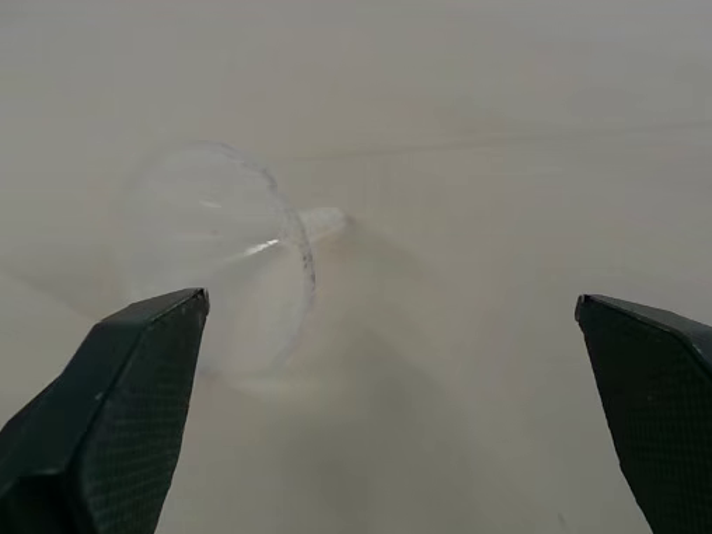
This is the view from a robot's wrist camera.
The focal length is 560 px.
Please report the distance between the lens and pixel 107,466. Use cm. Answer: I'd say 6.1 centimeters.
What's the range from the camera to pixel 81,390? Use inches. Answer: The camera is 2.5 inches from pixel 81,390.
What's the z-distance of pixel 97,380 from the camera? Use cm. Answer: It's 6.4 centimeters away.
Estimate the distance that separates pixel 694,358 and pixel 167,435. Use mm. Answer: That's roughly 71 millimeters.
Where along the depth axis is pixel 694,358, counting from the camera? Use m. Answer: The depth is 0.069 meters.
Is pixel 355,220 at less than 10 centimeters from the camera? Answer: no
